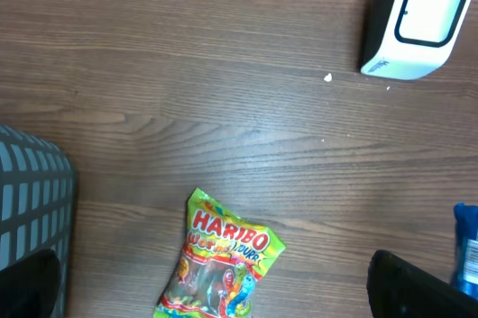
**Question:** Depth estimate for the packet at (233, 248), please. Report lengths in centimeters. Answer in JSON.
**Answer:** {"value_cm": 37.4}

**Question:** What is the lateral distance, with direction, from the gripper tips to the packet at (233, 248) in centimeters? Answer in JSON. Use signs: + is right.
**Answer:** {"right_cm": 2.9}

